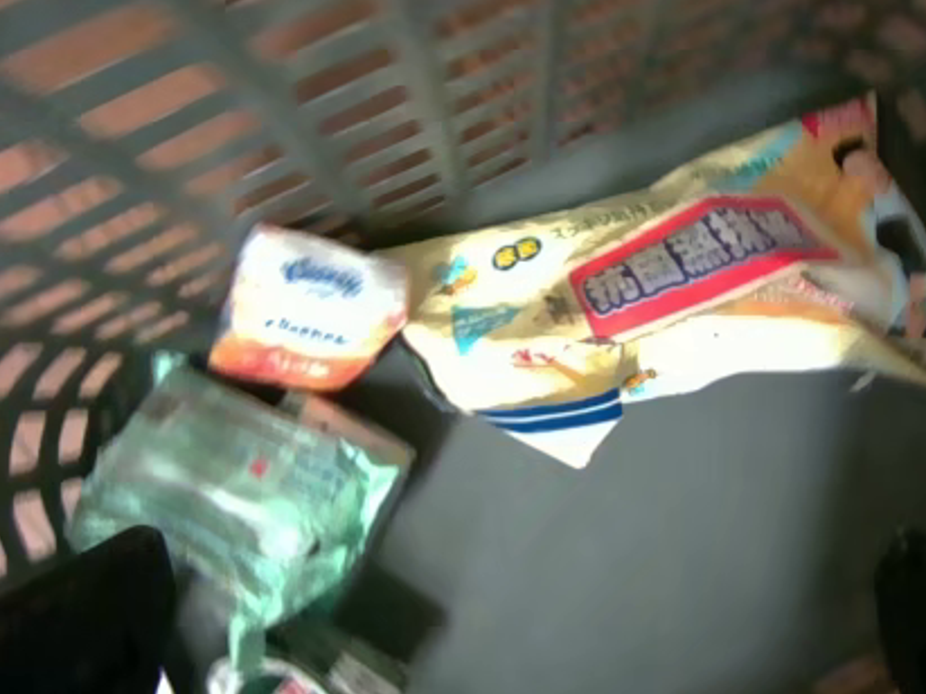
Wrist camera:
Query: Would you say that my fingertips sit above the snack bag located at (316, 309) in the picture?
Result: No
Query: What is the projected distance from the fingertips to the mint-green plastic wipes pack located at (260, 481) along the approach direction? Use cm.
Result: 12.2 cm
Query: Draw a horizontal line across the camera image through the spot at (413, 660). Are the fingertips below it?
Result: No
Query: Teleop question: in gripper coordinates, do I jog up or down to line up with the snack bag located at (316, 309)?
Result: Down
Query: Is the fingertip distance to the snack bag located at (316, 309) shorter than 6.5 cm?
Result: No
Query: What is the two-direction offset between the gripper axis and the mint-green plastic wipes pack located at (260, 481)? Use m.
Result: 0.086 m left and 0.085 m down
